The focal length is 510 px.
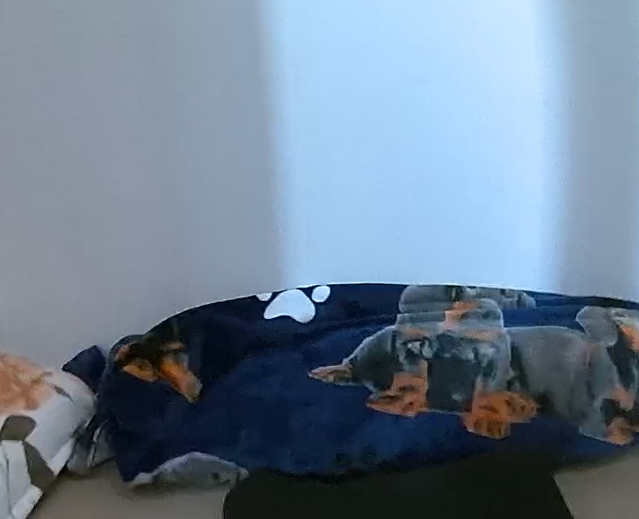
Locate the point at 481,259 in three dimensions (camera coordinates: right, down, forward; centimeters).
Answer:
(20.9, -0.8, 64.0)

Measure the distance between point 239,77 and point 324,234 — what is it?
228mm

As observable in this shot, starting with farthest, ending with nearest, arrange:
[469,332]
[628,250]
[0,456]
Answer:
[628,250], [469,332], [0,456]

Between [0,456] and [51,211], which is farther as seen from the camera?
[51,211]

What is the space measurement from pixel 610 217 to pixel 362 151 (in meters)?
0.35

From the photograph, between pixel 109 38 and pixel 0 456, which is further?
pixel 109 38

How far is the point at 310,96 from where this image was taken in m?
0.61

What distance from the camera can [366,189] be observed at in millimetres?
630

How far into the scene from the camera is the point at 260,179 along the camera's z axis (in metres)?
0.63

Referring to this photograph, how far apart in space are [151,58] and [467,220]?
1.480ft

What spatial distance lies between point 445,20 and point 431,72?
0.08 m

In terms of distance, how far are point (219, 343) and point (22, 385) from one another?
0.26m

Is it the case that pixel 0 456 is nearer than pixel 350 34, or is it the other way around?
pixel 0 456

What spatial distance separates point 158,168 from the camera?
0.63 meters

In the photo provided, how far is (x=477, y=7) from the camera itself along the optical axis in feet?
1.91

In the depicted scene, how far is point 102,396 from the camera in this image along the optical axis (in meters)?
0.57

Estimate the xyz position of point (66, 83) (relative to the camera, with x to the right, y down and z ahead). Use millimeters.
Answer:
(-331, -261, 607)

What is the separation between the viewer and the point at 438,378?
50.6 centimetres

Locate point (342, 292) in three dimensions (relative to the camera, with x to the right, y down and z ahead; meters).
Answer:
(0.029, 0.040, 0.631)

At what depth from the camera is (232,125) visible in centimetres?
61.9

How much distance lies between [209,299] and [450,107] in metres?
0.40

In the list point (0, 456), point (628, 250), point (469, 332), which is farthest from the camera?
point (628, 250)

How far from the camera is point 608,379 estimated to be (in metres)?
0.49
